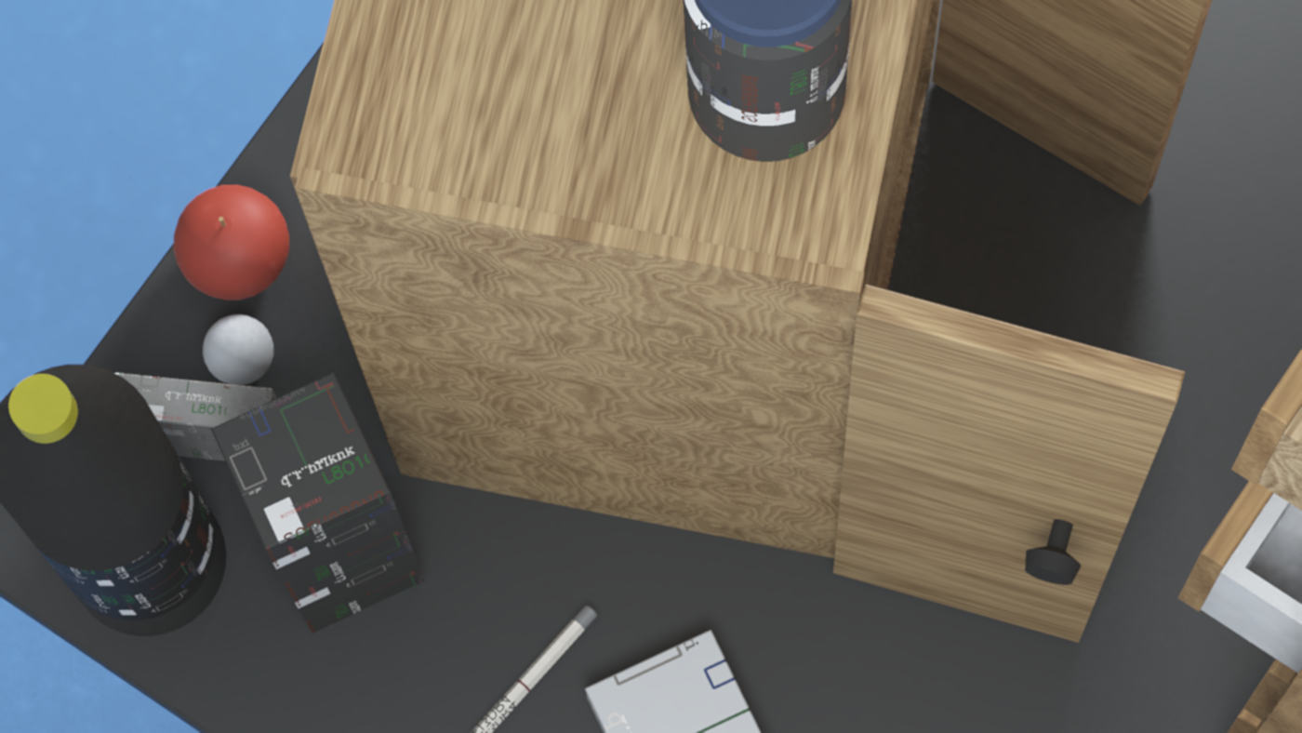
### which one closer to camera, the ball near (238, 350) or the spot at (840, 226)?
The spot at (840, 226).

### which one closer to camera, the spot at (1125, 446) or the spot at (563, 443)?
The spot at (1125, 446).

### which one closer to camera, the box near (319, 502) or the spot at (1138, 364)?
The spot at (1138, 364).

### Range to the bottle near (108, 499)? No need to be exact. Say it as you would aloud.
Six feet.

